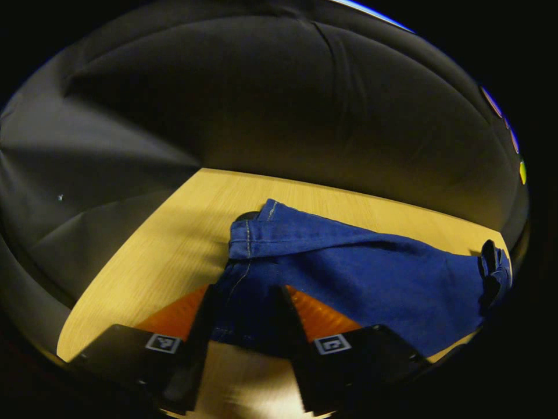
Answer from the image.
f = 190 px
Pixel (180, 321) lies at roughly 6.9 cm from the camera.
Between pixel (190, 336) and pixel (347, 272), the one more in the foreground is pixel (190, 336).
As far as I can tell, pixel (261, 78) is 14.5 cm from the camera.
Pixel (115, 155) is at a depth of 18.1 cm.
A straight line from pixel (140, 125) to pixel (327, 142) would be 25.8 cm long.
Pixel (327, 142) sits 21.5 cm from the camera.
The camera is separated from pixel (140, 125) by 18.3 cm.
